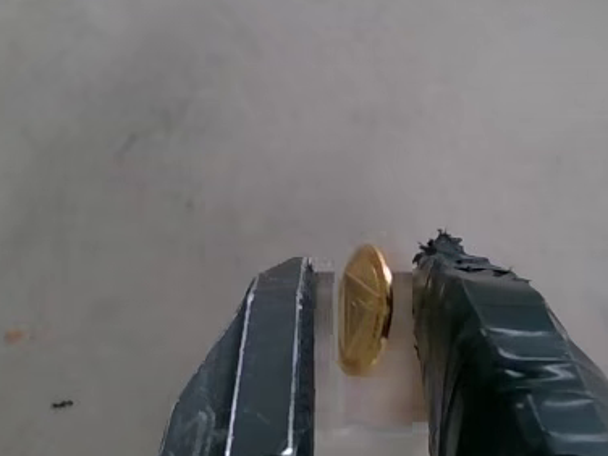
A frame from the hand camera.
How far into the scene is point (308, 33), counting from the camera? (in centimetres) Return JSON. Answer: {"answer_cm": 18.8}
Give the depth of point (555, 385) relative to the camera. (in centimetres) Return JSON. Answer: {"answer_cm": 6.4}
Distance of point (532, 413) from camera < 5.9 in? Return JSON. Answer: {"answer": true}
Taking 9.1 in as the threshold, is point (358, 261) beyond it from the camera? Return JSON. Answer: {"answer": false}
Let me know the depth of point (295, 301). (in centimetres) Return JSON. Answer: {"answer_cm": 7.8}
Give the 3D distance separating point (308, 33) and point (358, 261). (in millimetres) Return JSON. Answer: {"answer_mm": 102}
